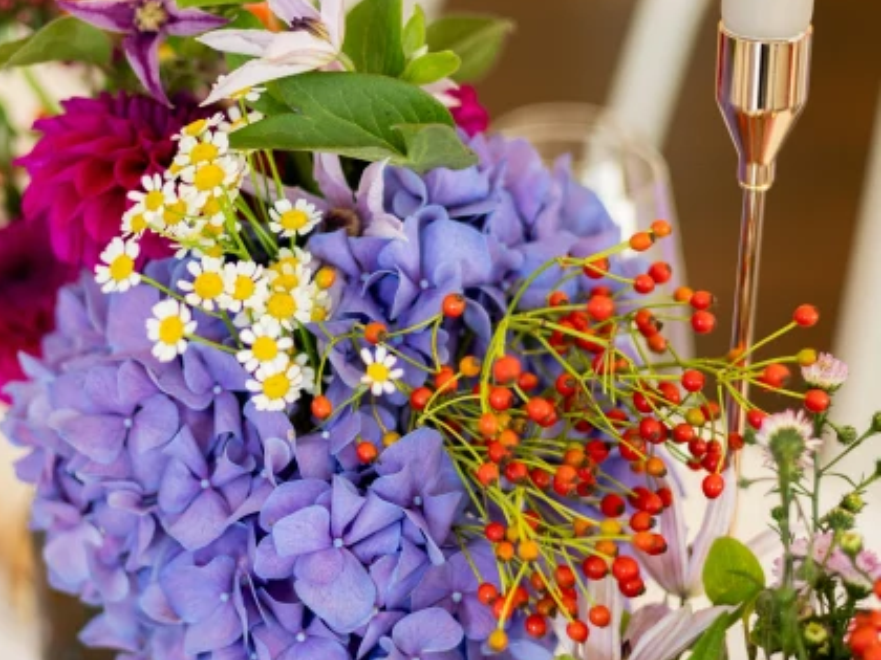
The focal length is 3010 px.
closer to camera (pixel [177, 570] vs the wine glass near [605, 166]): Pixel [177, 570]
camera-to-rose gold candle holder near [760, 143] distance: 84.3 cm
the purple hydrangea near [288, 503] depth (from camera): 79.7 cm
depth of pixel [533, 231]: 85.3 cm
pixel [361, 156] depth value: 80.3 cm
